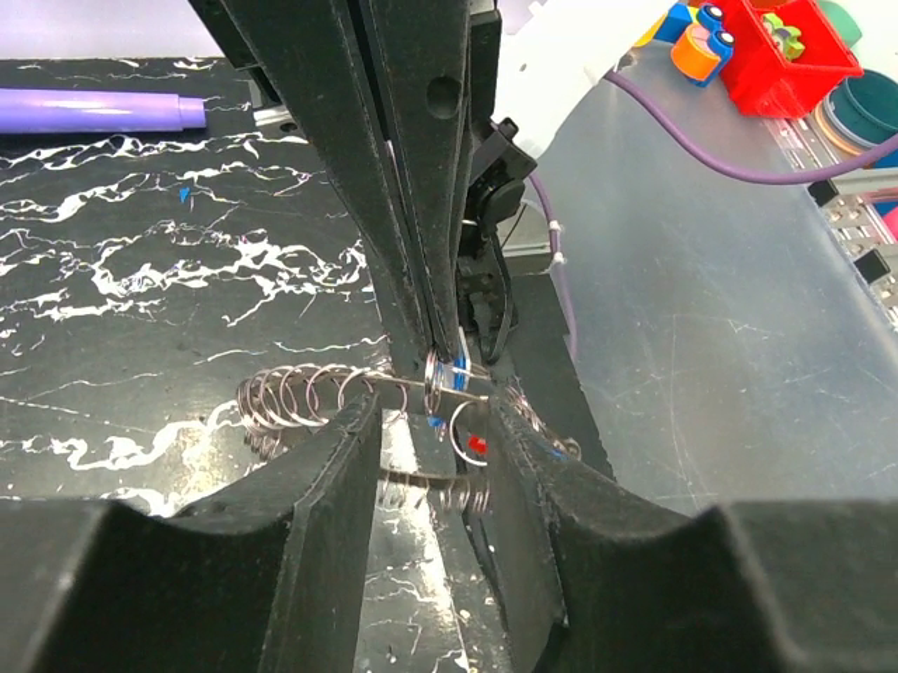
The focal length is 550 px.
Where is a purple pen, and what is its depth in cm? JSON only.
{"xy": [30, 111], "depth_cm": 44.7}
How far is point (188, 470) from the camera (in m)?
0.380
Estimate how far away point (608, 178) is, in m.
0.592
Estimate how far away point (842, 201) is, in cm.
64.3
